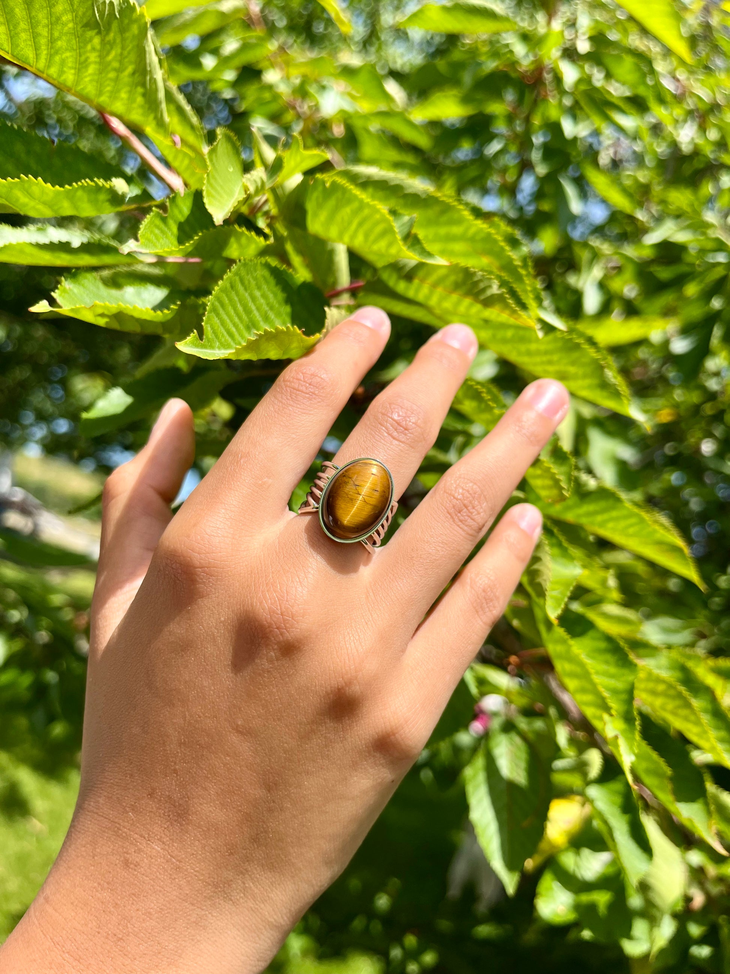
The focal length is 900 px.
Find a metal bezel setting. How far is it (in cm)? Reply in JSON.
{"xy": [327, 491], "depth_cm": 23.3}
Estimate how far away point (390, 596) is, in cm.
23.9
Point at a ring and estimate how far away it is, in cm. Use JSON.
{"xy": [352, 501], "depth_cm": 23.0}
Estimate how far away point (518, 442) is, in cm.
26.3
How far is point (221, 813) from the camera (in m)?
0.22
